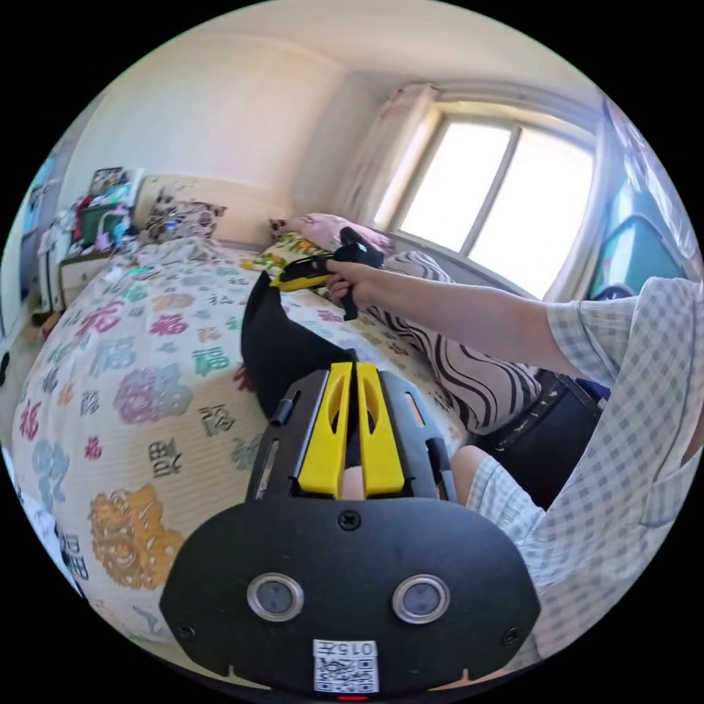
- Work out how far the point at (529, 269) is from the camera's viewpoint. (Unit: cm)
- 124.4 centimeters
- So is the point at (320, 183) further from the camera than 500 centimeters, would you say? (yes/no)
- no
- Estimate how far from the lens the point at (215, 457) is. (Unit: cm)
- 37.6 centimeters
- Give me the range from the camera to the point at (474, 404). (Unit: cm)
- 82.7 centimeters
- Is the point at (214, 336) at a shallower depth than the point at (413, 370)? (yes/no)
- yes
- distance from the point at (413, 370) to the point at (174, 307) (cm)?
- 126.9 centimeters
